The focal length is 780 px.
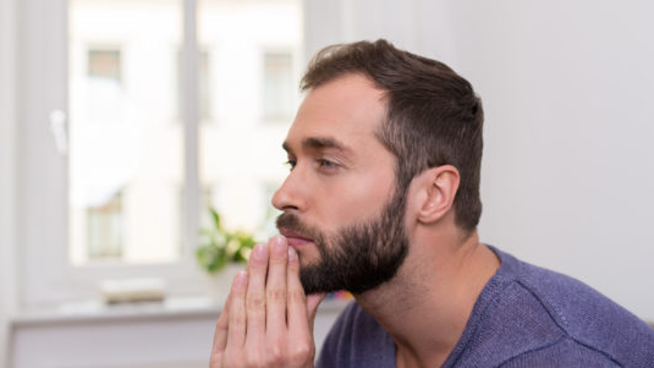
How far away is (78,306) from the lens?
9.14 feet

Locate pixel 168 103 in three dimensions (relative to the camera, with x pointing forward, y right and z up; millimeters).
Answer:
(3021, -617, 313)

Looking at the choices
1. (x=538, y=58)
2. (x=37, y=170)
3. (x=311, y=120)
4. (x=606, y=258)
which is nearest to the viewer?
(x=311, y=120)

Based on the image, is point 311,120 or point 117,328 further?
point 117,328

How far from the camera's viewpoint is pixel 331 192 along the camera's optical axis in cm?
127

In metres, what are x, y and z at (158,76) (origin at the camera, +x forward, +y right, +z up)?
(3.02, -0.66, 0.42)

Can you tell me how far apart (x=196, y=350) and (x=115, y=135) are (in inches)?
34.3

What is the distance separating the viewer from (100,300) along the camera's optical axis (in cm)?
284

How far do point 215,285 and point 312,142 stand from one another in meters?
1.64

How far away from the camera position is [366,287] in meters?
1.28

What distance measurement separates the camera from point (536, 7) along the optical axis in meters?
2.34

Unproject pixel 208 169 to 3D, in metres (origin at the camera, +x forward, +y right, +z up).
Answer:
(3.07, -0.47, 0.06)

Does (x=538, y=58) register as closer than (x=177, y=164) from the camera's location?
Yes

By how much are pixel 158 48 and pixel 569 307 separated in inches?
88.4

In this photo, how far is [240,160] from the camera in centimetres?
307

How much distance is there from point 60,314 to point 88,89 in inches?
33.5

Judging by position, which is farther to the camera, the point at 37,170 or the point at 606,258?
the point at 37,170

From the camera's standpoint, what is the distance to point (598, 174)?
199 centimetres

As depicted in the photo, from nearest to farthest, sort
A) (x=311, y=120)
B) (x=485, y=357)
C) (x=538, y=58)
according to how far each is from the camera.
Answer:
1. (x=485, y=357)
2. (x=311, y=120)
3. (x=538, y=58)

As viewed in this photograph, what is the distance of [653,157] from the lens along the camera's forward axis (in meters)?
1.77

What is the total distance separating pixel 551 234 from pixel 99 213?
163 centimetres

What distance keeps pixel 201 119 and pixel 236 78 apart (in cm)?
22

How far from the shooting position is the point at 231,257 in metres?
2.87
